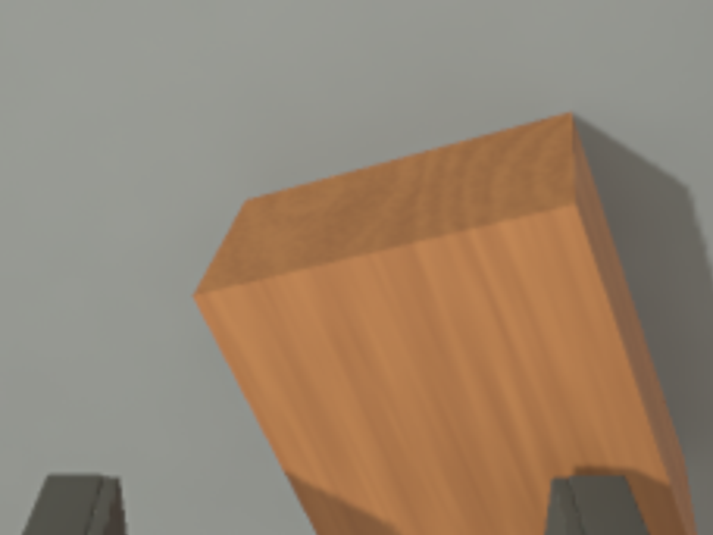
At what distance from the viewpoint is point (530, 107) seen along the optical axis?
0.126 meters

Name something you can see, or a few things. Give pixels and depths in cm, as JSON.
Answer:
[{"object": "block", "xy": [448, 370], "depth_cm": 12.1}]

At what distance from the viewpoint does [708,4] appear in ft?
0.379

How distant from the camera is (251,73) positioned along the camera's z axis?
5.13 inches

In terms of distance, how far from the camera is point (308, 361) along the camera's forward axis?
0.407 feet

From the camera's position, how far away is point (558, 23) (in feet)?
0.392

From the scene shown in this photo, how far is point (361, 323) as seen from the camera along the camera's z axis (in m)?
0.119
